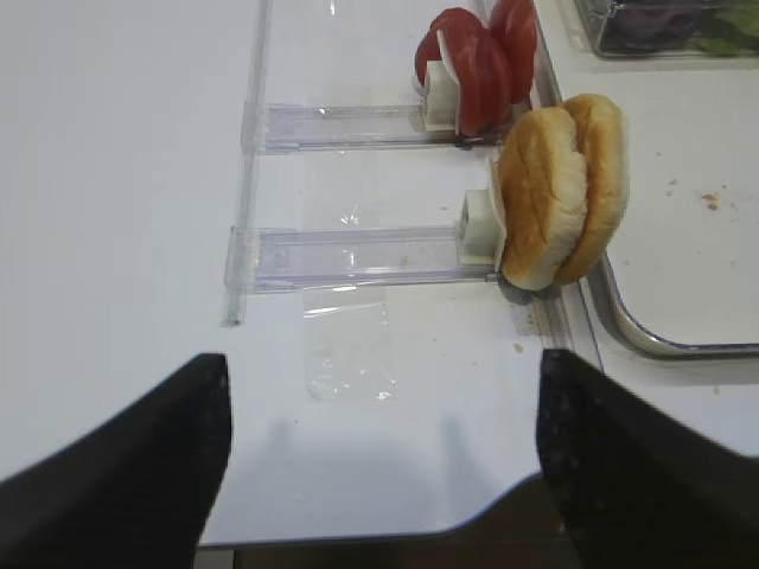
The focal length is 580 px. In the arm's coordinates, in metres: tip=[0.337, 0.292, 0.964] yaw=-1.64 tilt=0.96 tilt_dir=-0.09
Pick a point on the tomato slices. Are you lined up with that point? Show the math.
Tomato slices: at (479, 53)
Going straight down, the gripper lands at: (370, 522)
Error right in the image ≈ 0.060 m
Error up in the image ≈ 0.236 m
Image right, in the arm's axes = (cos(yaw), sin(yaw)) = (cos(-1.64), sin(-1.64)) = (-0.069, -0.998)
Image up, in the arm's axes = (-sin(yaw), cos(yaw)) = (0.998, -0.069)
Move = error right × image right + error up × image up = 0.060 × (-0.069, -0.998) + 0.236 × (0.998, -0.069) = (0.231, -0.076) m
Goal = tip + move = (0.337, 0.292) + (0.231, -0.076) = (0.568, 0.216) m
Distance to move = √(0.231² + (-0.076)²) = 0.243 m
Lined up (within 0.02 m)? 0.243 ≥ 0.02, so no
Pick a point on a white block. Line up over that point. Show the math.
White block: at (477, 225)
Going straight down, the gripper lands at: (370, 522)
Error right in the image ≈ 0.053 m
Error up in the image ≈ 0.132 m
Image right, in the arm's axes = (cos(yaw), sin(yaw)) = (cos(-1.64), sin(-1.64)) = (-0.069, -0.998)
Image up, in the arm's axes = (-sin(yaw), cos(yaw)) = (0.998, -0.069)
Move = error right × image right + error up × image up = 0.053 × (-0.069, -0.998) + 0.132 × (0.998, -0.069) = (0.128, -0.062) m
Goal = tip + move = (0.337, 0.292) + (0.128, -0.062) = (0.465, 0.230) m
Distance to move = √(0.128² + (-0.062)²) = 0.142 m
Lined up before moving (within 0.02 m)? 0.142 ≥ 0.02, so no
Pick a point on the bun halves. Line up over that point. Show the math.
Bun halves: at (557, 190)
Going straight down, the gripper lands at: (370, 522)
Error right in the image ≈ 0.078 m
Error up in the image ≈ 0.117 m
Image right, in the arm's axes = (cos(yaw), sin(yaw)) = (cos(-1.64), sin(-1.64)) = (-0.069, -0.998)
Image up, in the arm's axes = (-sin(yaw), cos(yaw)) = (0.998, -0.069)
Move = error right × image right + error up × image up = 0.078 × (-0.069, -0.998) + 0.117 × (0.998, -0.069) = (0.111, -0.086) m
Goal = tip + move = (0.337, 0.292) + (0.111, -0.086) = (0.448, 0.206) m
Distance to move = √(0.111² + (-0.086)²) = 0.140 m
Lined up before moving (within 0.02 m)? 0.140 ≥ 0.02, so no
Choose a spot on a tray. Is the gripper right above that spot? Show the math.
Tray: at (630, 325)
Going straight down, the gripper lands at: (370, 522)
Error right in the image ≈ 0.127 m
Error up in the image ≈ 0.087 m
Image right, in the arm's axes = (cos(yaw), sin(yaw)) = (cos(-1.64), sin(-1.64)) = (-0.069, -0.998)
Image up, in the arm's axes = (-sin(yaw), cos(yaw)) = (0.998, -0.069)
Move = error right × image right + error up × image up = 0.127 × (-0.069, -0.998) + 0.087 × (0.998, -0.069) = (0.078, -0.133) m
Goal = tip + move = (0.337, 0.292) + (0.078, -0.133) = (0.415, 0.159) m
Distance to move = √(0.078² + (-0.133)²) = 0.154 m
Lined up (within 0.02 m)? 0.154 ≥ 0.02, so no
